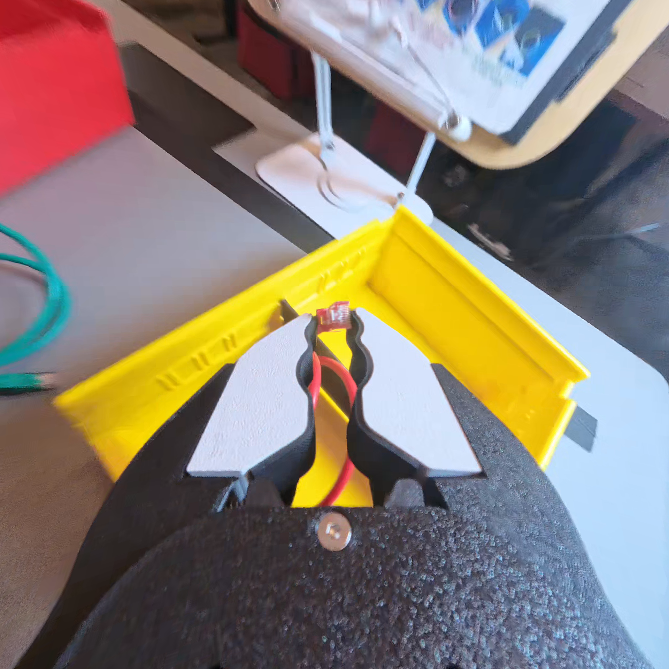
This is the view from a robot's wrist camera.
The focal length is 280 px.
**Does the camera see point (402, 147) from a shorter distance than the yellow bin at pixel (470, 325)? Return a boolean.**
False

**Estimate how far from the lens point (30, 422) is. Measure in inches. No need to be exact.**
8in

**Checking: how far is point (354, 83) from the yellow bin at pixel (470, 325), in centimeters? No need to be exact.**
241cm

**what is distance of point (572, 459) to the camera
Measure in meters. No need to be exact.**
0.30m

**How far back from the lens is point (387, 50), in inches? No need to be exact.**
9in

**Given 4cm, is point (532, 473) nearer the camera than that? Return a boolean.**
False

